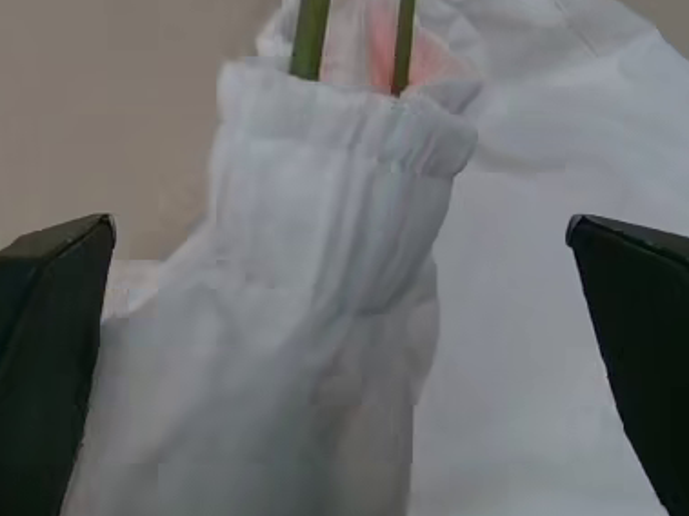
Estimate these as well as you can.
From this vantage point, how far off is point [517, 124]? 11.0 in.
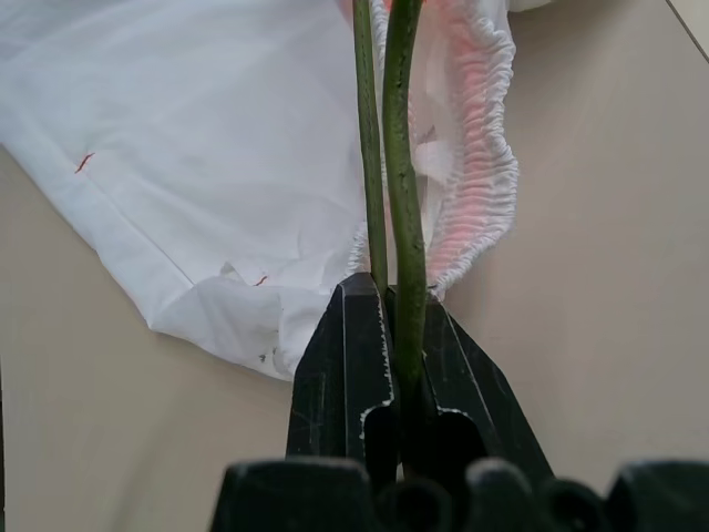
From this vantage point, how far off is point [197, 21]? 9.9 in.
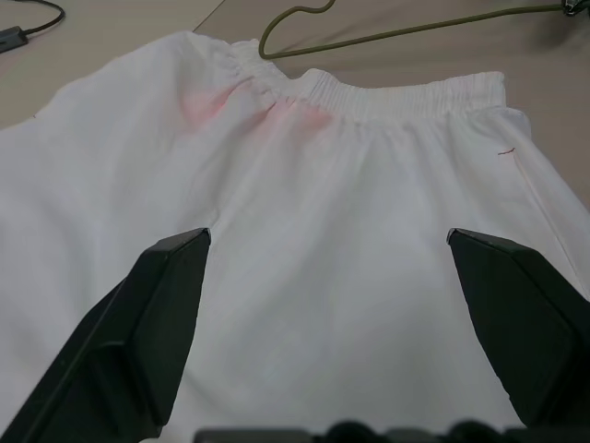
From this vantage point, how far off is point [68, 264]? 8.5 in.
